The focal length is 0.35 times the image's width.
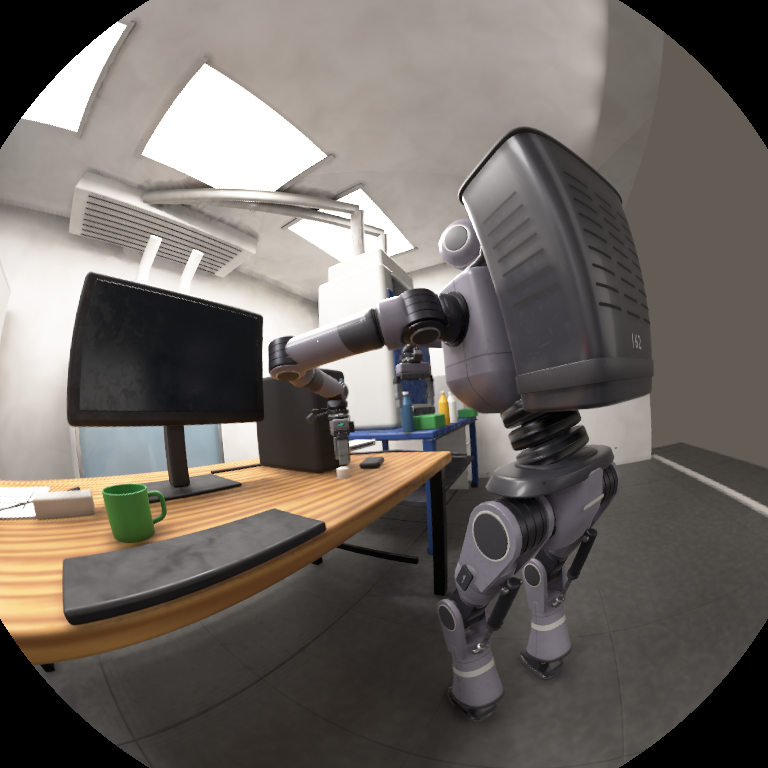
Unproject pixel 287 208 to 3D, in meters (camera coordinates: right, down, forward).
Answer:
(-0.914, -1.662, 2.086)

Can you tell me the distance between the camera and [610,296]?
27.0 cm

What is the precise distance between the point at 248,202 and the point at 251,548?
2668 millimetres

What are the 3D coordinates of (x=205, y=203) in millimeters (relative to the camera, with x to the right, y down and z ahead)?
(-1600, -1618, 1678)

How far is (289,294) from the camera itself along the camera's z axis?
13.496 feet

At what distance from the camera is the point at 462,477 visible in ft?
9.512

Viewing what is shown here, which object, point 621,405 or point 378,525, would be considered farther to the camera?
point 621,405

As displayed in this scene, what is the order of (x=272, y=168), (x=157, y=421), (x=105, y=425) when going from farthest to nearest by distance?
(x=272, y=168) > (x=157, y=421) > (x=105, y=425)

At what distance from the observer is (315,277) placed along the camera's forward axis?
12.448 ft

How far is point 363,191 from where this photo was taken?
214.3 centimetres

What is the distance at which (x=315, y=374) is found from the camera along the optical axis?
662mm

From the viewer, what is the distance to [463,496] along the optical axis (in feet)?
8.657

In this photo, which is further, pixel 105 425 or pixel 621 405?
pixel 621 405

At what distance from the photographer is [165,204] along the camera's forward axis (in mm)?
1538

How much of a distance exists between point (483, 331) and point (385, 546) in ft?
5.876

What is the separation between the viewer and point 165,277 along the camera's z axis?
2.239m

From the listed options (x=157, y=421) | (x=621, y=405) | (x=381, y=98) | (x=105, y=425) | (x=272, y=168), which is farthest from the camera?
(x=621, y=405)

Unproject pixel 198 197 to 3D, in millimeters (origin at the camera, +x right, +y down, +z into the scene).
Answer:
(-1620, -1629, 1577)

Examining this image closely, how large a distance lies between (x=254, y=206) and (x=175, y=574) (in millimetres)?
2706

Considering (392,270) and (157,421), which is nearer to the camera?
(157,421)

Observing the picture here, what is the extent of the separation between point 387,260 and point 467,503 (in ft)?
7.973

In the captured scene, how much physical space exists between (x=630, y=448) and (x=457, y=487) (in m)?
2.321

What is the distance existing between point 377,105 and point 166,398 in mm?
2156
